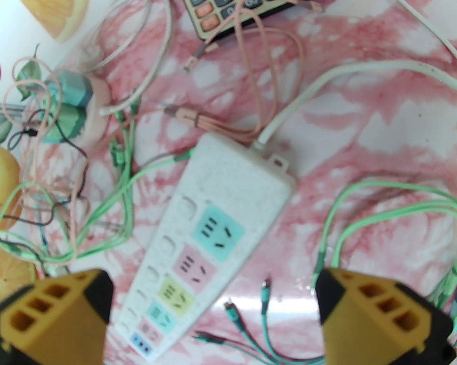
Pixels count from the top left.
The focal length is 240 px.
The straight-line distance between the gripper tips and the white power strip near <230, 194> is 85 millimetres.
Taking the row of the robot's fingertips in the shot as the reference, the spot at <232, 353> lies below it.
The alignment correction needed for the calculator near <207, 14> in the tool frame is 9 millimetres to the left and 132 millimetres up.
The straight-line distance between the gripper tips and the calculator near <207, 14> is 221 millimetres.
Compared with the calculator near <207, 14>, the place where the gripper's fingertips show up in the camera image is lower.
